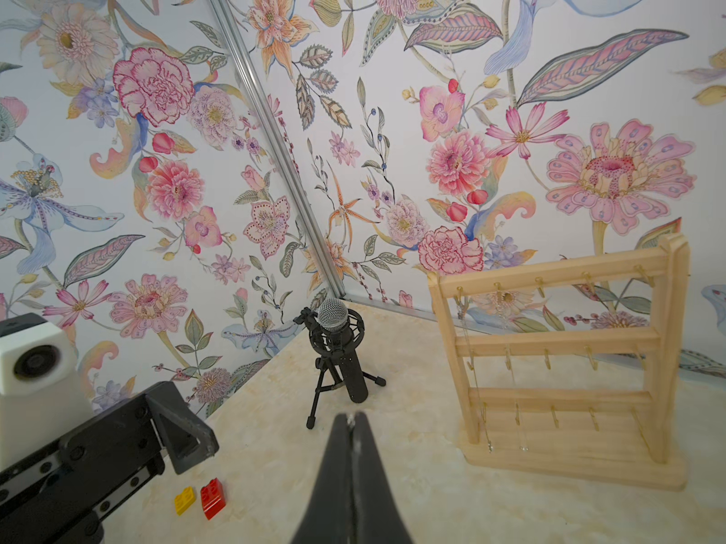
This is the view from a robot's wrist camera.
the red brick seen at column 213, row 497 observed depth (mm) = 532
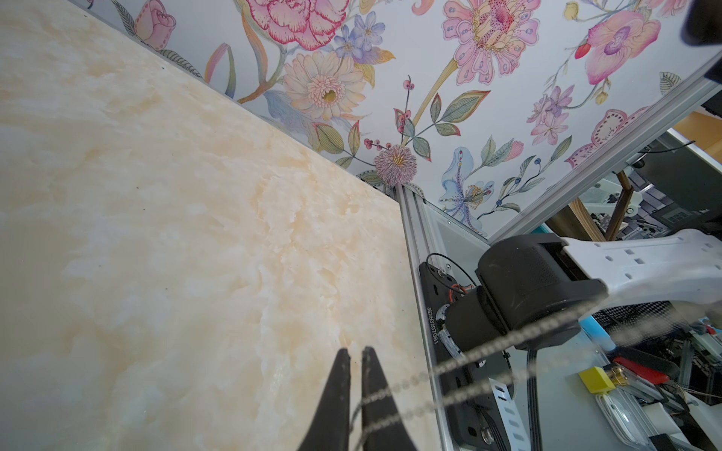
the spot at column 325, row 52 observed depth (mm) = 415
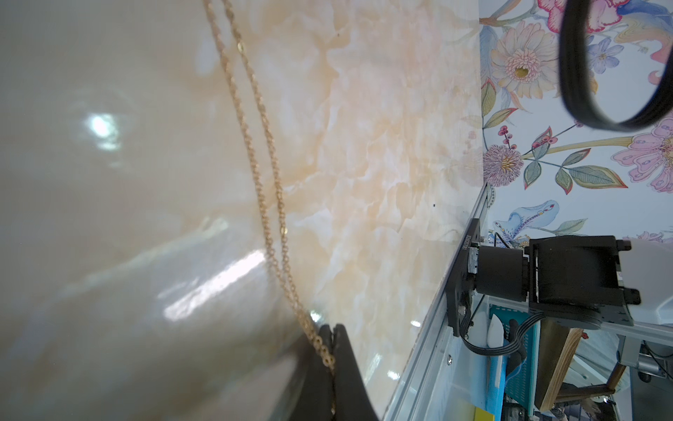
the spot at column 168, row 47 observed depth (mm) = 54
